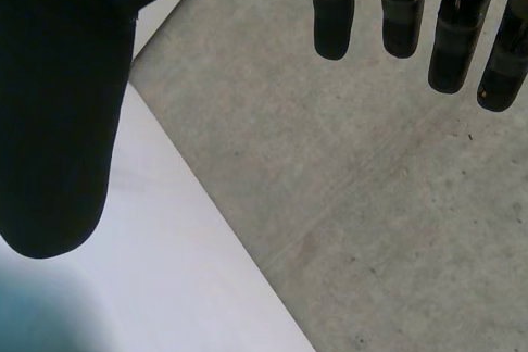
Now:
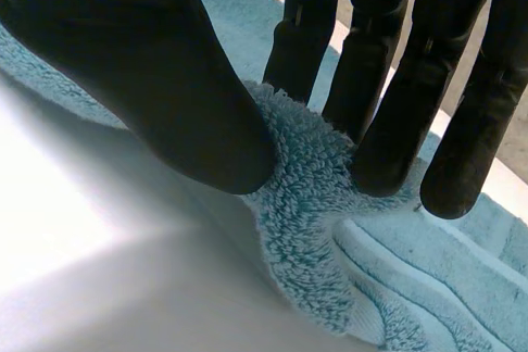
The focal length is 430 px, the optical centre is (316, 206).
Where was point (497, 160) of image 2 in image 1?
out of view
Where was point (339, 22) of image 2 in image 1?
[221, 217]
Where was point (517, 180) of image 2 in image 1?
out of view
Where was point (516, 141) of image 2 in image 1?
out of view
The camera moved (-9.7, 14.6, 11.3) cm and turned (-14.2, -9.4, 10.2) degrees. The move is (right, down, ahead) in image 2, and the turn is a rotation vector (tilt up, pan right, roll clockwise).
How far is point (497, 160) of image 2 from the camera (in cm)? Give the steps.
Match in image 1: out of view, so can't triangulate
Depth by eye ≈ 63.6 cm
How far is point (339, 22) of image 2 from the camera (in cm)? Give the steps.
Match in image 1: (221, 217)
Lens distortion: small
Without the rotation = (221, 217) rotated by (14.2, 9.4, -10.2) degrees = (286, 121)
Disparity in y = 121 - 22 = 99 px
Pixels from centre = 121 - 206 = -85 px
Depth = (focal length * move down - pixels from centre * move ahead) / disparity = (430 * 14.6 - (-85) * 11.3) / 99 = (6278 - (-960.5)) / 99 = 7238.5 / 99 = 73.1 cm
